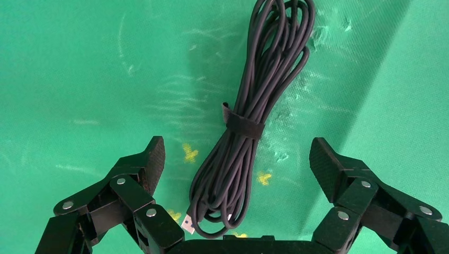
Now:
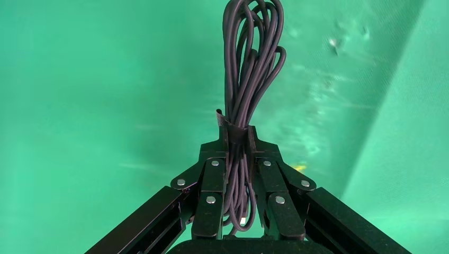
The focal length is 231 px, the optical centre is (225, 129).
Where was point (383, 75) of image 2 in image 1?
[364, 75]
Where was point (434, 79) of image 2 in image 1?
[419, 83]
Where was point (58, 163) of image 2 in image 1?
out of view
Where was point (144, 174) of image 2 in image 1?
[83, 178]
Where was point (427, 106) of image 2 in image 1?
[409, 112]
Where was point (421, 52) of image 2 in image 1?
[407, 50]
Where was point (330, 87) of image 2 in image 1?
[304, 85]
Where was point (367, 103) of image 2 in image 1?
[344, 106]
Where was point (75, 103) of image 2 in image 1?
out of view
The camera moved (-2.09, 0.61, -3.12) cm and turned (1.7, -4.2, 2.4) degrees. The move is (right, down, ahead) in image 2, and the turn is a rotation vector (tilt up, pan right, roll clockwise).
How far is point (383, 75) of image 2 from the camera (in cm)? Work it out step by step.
Match in image 1: (364, 75)
Lens distortion: small
Corrected for the turn = (364, 75) rotated by (-1.7, 4.2, -2.4) degrees = (385, 73)
Disparity in x = 385 − 383 = 2 px, too small to triangulate
Estimated depth ≈ 19.0 cm
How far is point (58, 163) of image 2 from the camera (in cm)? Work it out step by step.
Match in image 1: out of view, so can't triangulate
Estimated depth ≈ 22.9 cm
